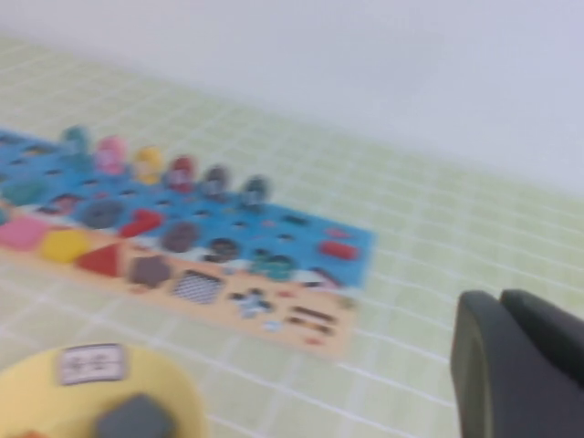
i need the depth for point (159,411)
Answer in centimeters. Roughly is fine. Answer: 30
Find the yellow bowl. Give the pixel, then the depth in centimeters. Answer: (173,387), 30 centimeters
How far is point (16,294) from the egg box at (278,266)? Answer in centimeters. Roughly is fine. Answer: Can't see any egg box.
